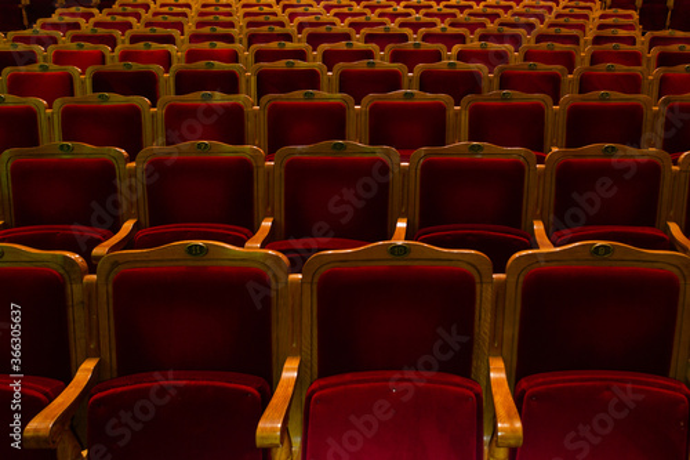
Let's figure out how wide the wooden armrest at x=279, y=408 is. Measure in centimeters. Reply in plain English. The physical width of the wooden armrest at x=279, y=408 comes out to 5 centimeters.
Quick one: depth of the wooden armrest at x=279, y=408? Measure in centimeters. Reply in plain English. The wooden armrest at x=279, y=408 sits 262 centimeters from the camera.
